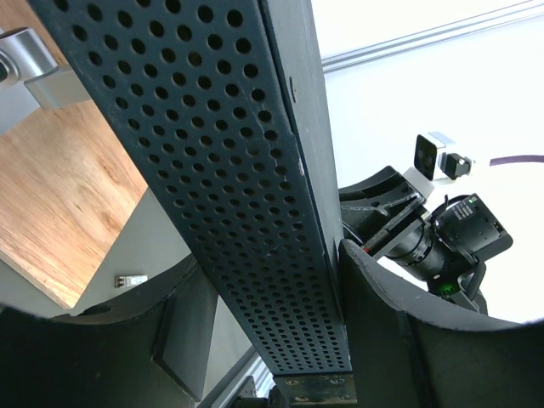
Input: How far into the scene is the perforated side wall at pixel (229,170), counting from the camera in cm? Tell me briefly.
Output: 8.3 cm from the camera.
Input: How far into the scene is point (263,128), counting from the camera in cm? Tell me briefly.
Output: 7.5 cm from the camera.
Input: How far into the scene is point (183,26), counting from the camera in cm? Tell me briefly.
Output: 6.3 cm from the camera.
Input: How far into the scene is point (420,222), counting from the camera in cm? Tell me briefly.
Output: 34.2 cm from the camera.
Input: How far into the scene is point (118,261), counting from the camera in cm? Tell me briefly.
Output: 43.8 cm from the camera.
